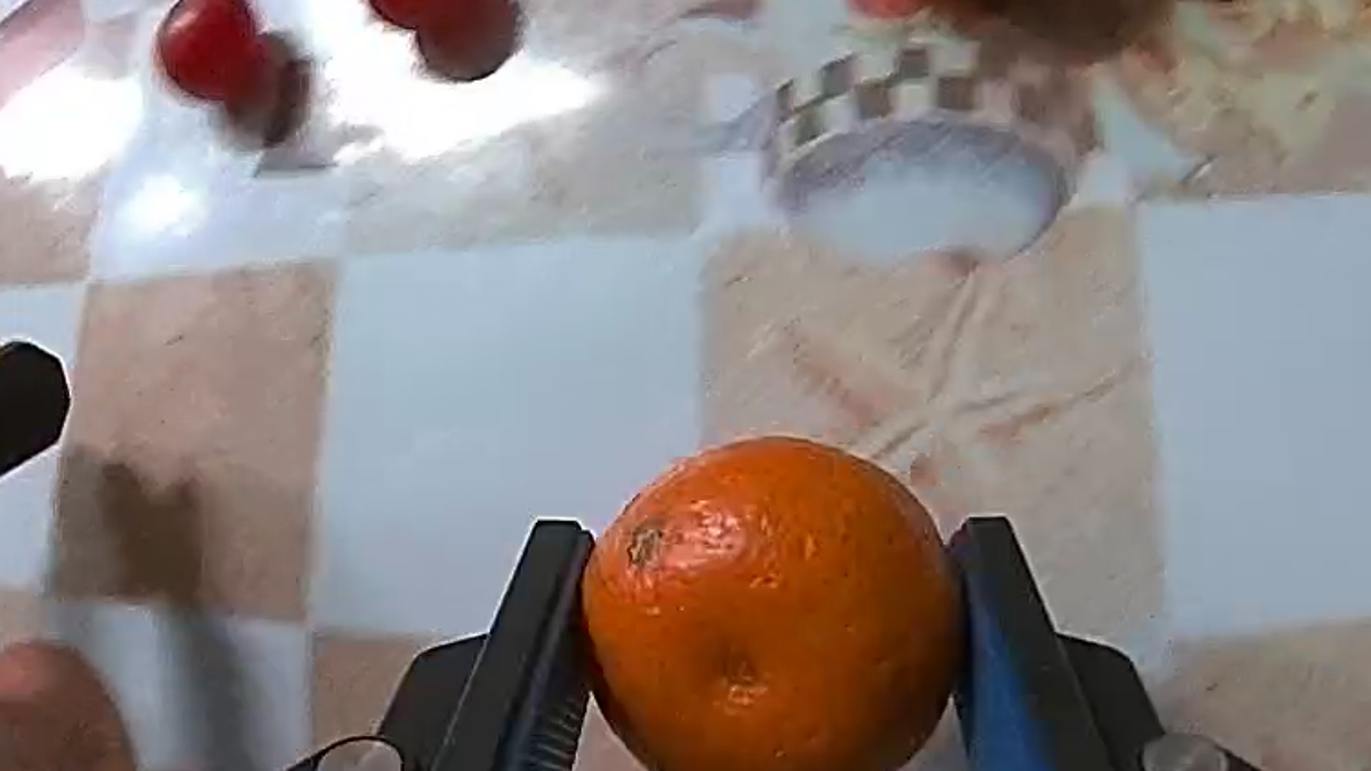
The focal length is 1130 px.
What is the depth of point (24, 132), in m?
0.217
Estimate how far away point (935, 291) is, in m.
0.163
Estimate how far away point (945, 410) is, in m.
0.158
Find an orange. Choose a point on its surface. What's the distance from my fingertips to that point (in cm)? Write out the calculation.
Where the fingertips would meet: at (775, 580), depth: about 12.9 cm
Orange: at (768, 611), depth: about 9.7 cm
Forward = object depth - fingertip depth = 9.7 - 12.9 = -3.2 cm
Right of the fingertips: about -0.1 cm
Down from the fingertips: about -0.6 cm
Total distance = sqrt(forward^2 + right^2 + down^2) = sqrt((-3.2)^2 + (-0.1)^2 + (-0.6)^2) = 3.3 cm
